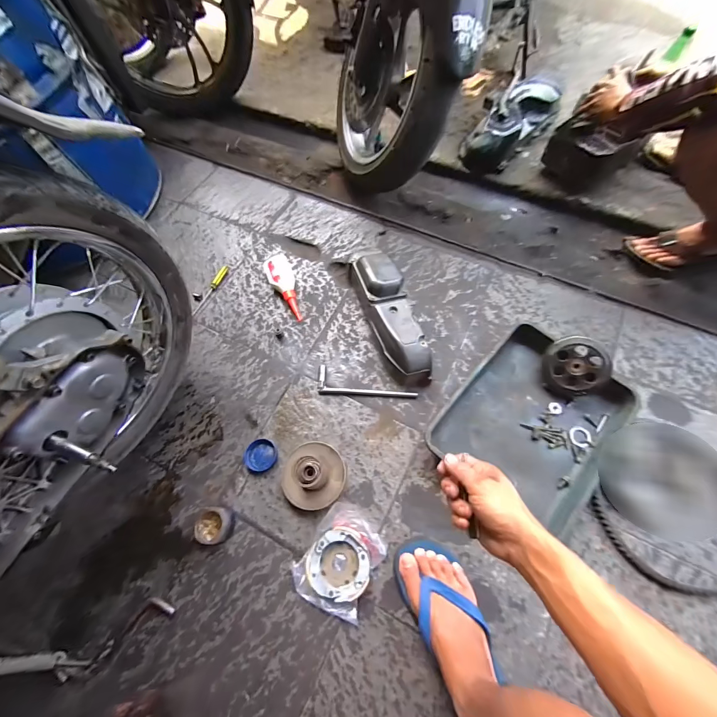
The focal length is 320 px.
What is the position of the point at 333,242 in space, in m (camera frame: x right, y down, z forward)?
(-0.066, -0.309, 0.863)

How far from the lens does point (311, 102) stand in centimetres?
113.4

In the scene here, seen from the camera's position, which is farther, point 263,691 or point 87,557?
point 87,557

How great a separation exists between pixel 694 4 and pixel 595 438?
178.1 centimetres

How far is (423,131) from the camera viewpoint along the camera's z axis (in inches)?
27.82

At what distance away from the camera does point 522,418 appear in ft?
2.112

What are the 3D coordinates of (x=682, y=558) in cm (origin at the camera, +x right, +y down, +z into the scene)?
(54.2, 33.5, 54.4)

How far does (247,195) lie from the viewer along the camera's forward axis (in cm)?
94.4

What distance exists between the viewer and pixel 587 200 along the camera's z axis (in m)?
0.909

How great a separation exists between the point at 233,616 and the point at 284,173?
113.5 cm

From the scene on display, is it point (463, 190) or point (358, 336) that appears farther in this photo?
point (463, 190)

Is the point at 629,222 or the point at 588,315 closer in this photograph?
the point at 588,315

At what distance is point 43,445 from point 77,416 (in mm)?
44

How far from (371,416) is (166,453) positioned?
1.388ft

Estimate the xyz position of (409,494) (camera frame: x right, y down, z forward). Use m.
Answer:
(0.095, 0.256, 0.611)

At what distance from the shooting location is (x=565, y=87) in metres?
1.176

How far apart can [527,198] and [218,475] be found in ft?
3.536

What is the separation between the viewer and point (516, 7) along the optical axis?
98.6cm

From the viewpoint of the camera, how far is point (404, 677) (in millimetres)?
503

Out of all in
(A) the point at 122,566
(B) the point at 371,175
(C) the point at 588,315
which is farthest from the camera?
(B) the point at 371,175

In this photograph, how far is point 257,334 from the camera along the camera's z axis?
76.4 centimetres

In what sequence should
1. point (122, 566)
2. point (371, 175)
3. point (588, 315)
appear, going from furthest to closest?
point (371, 175)
point (588, 315)
point (122, 566)

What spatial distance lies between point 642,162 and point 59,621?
1.758m
